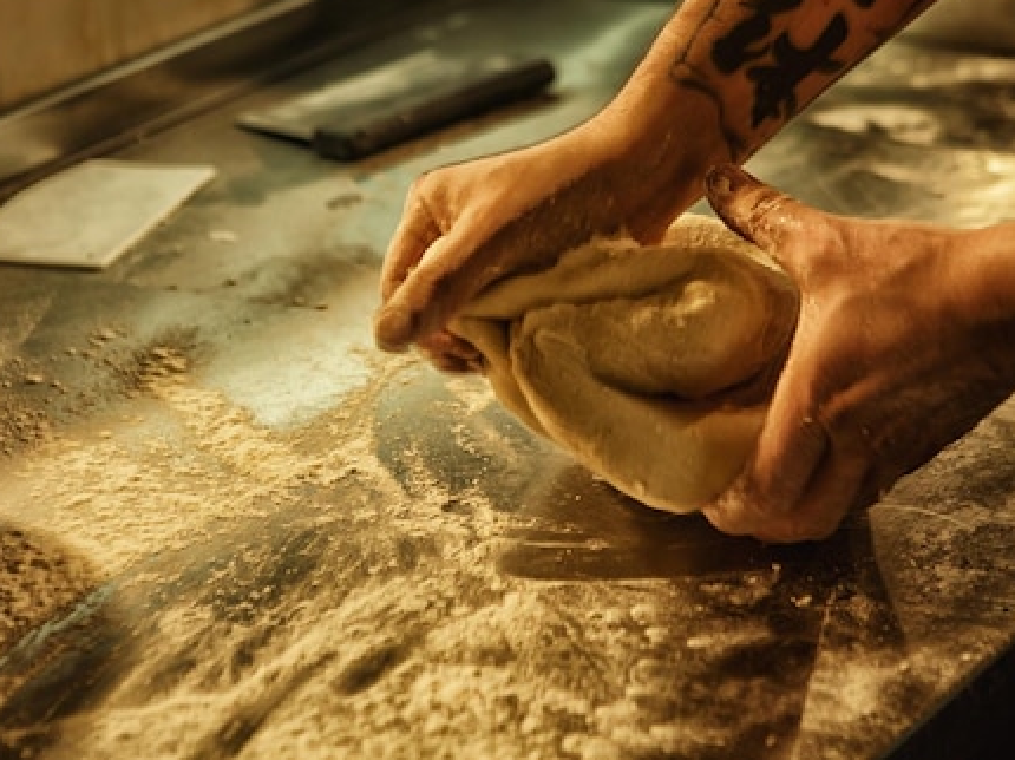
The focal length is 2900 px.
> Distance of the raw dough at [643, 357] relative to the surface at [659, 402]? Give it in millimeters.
~21 millimeters
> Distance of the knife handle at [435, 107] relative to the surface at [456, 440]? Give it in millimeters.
~403 millimeters
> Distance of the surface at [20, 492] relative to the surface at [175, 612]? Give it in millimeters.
~135 millimeters
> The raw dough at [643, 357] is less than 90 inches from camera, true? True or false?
True
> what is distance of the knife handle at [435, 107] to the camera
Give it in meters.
~1.716 meters
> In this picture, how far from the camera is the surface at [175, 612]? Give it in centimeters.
~123.1 centimeters
